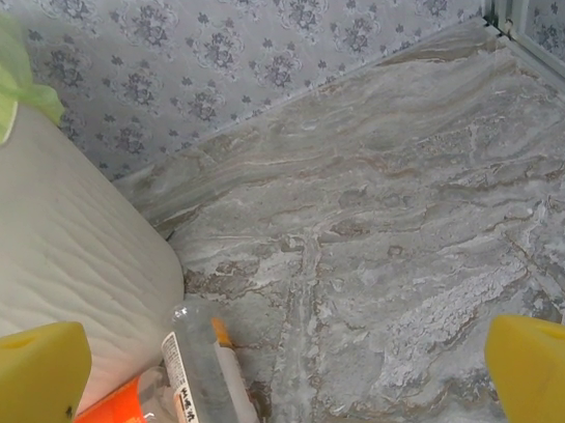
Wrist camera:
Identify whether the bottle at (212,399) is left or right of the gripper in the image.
Left
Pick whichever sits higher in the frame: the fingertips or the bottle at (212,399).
The fingertips
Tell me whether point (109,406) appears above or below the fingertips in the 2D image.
Below
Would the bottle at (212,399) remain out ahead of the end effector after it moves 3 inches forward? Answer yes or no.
Yes
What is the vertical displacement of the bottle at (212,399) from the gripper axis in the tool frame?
8.0 inches down
